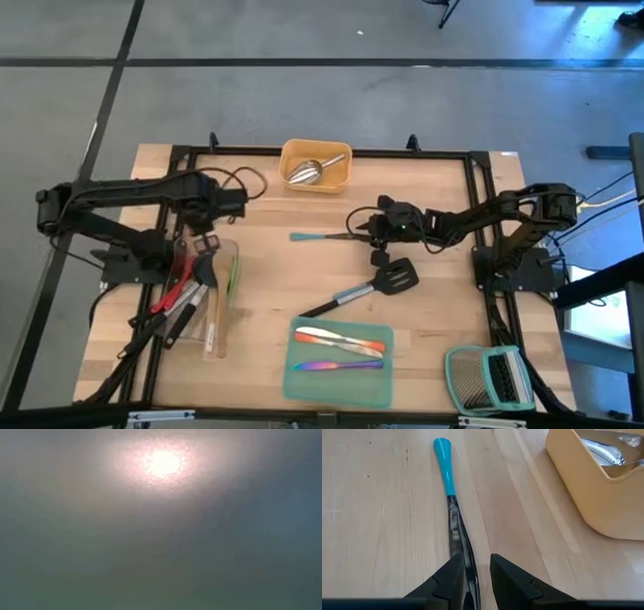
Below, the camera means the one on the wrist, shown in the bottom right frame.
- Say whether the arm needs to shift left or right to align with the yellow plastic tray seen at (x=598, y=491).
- right
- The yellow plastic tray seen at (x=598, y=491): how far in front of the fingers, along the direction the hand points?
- 81 mm
